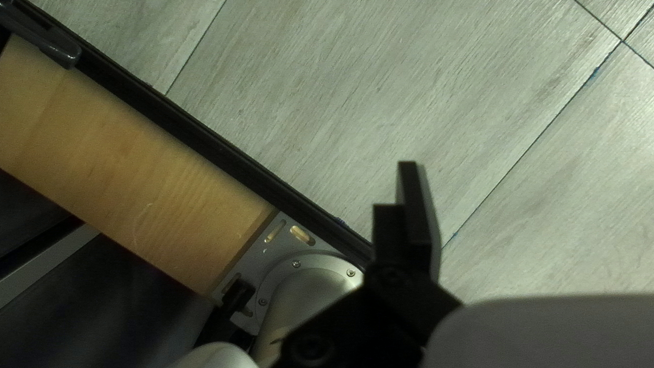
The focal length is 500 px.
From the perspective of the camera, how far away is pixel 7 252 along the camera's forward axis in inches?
21.66

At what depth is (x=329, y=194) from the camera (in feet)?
1.634

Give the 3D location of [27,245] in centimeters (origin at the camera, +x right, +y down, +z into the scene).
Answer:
(-32.3, 6.7, 56.7)

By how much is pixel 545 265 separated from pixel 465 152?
14.8cm

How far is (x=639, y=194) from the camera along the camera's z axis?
0.474 m

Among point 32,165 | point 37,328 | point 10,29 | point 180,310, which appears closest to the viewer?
point 10,29

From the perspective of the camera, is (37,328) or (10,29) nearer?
(10,29)

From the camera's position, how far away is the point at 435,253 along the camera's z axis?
0.370 feet

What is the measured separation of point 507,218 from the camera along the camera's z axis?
49.2 centimetres

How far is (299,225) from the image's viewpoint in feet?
1.533

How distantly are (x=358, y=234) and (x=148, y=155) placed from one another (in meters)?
0.211

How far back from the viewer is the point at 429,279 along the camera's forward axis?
104 millimetres

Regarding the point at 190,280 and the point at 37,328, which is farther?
the point at 37,328

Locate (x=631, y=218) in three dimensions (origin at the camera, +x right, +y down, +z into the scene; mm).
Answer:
(303, 35, 481)

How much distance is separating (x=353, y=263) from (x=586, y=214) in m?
0.238

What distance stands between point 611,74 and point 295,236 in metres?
0.328

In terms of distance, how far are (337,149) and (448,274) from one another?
0.173 m

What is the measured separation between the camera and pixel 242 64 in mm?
470

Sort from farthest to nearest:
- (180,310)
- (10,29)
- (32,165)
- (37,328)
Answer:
(180,310)
(37,328)
(32,165)
(10,29)

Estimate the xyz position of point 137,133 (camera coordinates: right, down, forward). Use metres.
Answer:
(-0.170, -0.045, 0.467)

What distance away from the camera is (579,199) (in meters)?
0.481

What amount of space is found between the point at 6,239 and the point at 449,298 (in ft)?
1.872

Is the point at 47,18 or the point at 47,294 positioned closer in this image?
the point at 47,18
